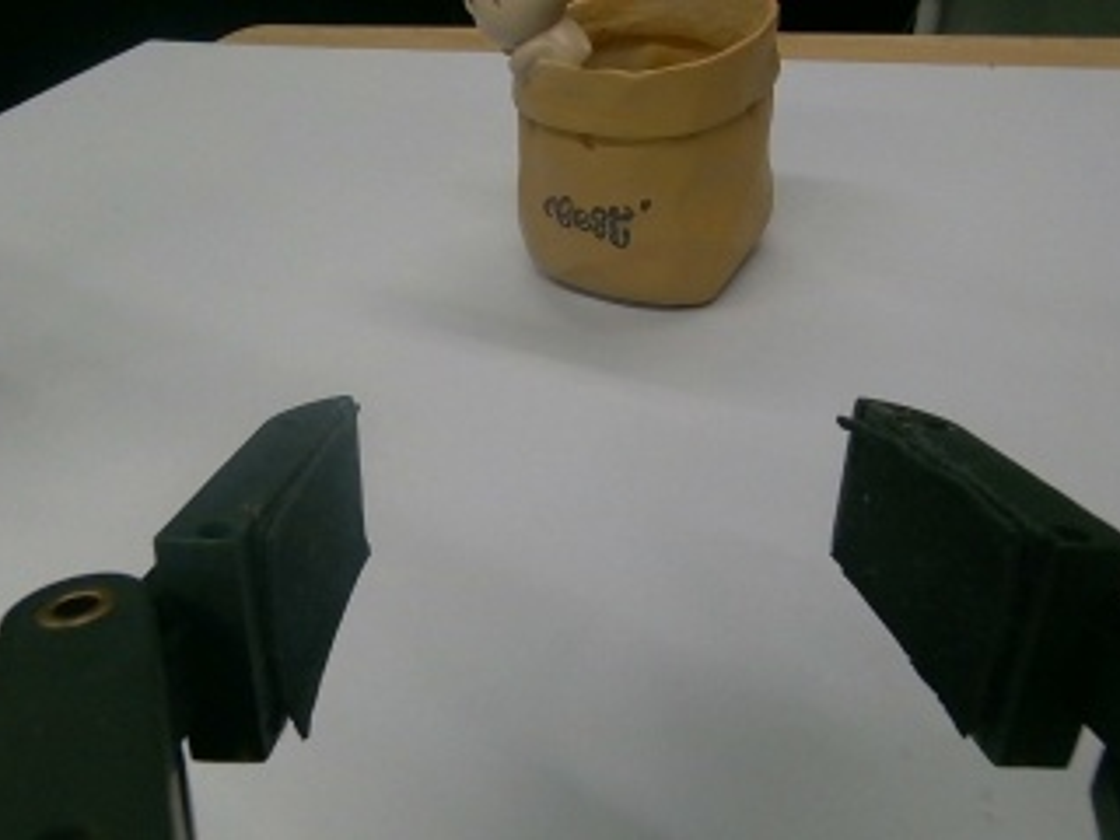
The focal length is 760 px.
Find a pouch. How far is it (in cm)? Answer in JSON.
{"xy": [642, 159], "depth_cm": 21.2}
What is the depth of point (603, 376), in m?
0.23
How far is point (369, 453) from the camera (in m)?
0.22
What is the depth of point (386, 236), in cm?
31.5
